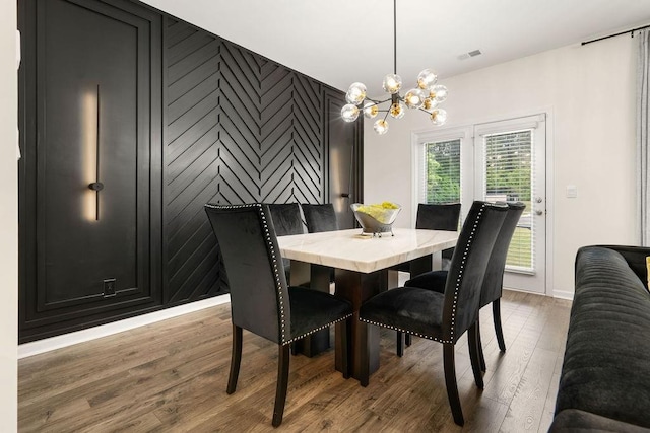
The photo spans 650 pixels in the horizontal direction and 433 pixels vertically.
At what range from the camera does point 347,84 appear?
464 centimetres

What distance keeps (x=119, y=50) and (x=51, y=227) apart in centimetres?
151

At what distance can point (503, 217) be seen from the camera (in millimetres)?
1609

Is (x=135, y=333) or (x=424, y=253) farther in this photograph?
(x=135, y=333)

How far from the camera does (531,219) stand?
3684mm

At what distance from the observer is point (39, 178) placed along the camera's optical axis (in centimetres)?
222

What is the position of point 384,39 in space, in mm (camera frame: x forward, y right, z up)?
(3318, 615, 1841)

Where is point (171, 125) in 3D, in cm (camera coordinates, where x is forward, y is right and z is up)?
(296, -142, 84)

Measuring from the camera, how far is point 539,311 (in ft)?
9.87

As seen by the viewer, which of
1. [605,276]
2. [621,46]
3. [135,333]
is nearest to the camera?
[605,276]

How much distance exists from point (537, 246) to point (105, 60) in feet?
15.1

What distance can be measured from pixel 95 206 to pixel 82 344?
1.03 meters

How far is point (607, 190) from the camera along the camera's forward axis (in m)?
3.21

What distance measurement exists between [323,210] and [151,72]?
1983 mm

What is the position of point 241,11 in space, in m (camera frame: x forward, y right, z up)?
(2.85, -0.75, 1.83)

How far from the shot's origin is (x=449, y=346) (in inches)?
56.9

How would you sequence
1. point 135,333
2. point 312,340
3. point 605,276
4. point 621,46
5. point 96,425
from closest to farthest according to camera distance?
point 605,276, point 96,425, point 312,340, point 135,333, point 621,46

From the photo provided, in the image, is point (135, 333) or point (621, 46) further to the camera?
point (621, 46)

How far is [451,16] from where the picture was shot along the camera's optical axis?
9.48ft

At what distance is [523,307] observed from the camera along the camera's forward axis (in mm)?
3141

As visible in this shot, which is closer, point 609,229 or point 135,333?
point 135,333

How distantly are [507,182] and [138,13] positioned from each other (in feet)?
13.5

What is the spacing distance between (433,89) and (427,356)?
193cm
